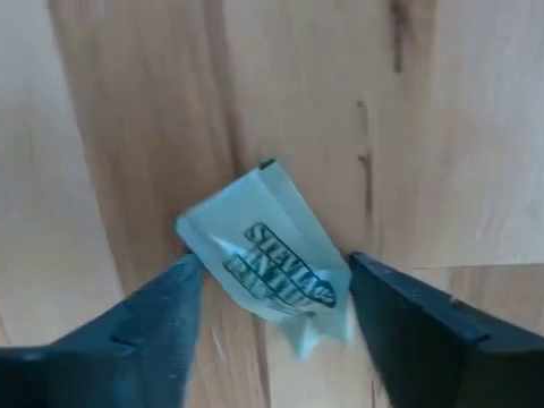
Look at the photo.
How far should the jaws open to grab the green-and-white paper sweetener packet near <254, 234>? 30 millimetres, roughly.
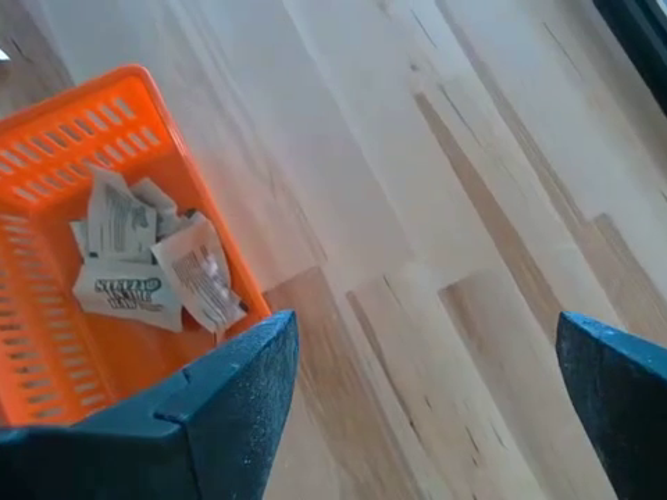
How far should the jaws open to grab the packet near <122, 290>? 31 millimetres, roughly.
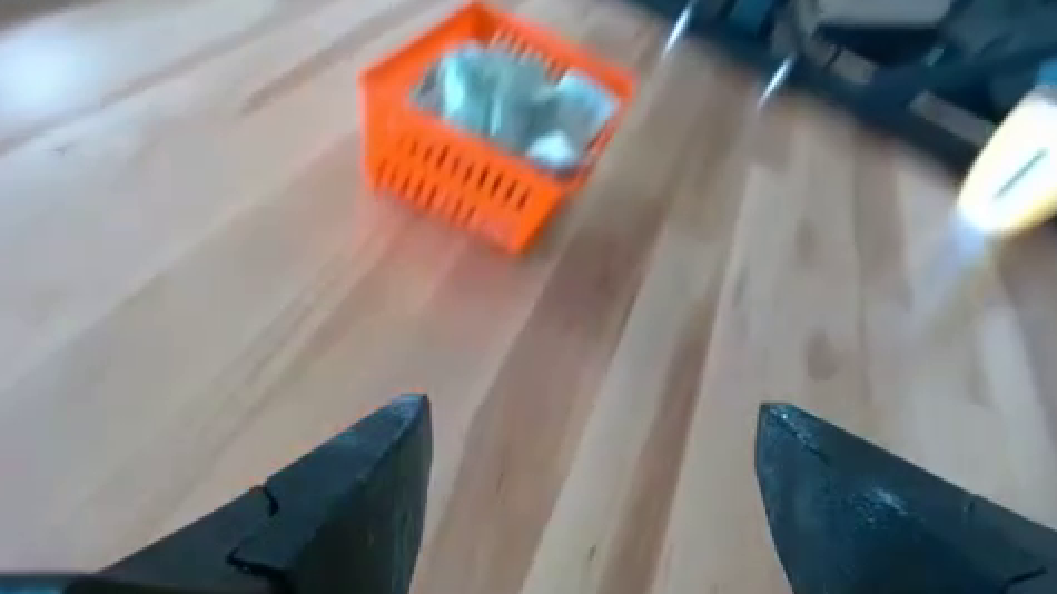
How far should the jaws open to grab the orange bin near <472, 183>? 119 millimetres, roughly.
